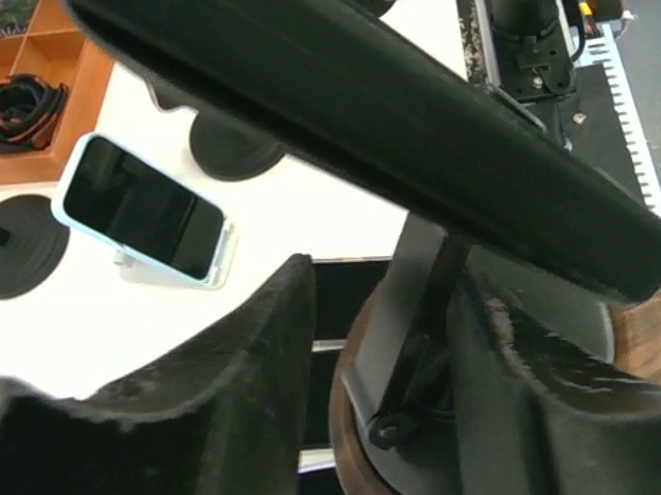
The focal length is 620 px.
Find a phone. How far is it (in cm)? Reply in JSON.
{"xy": [120, 202], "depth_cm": 47.7}
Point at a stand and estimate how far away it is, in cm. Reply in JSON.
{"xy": [15, 245], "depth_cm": 61.7}
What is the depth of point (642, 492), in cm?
4.4
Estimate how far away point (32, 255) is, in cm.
61.0
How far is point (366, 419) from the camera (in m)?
0.134
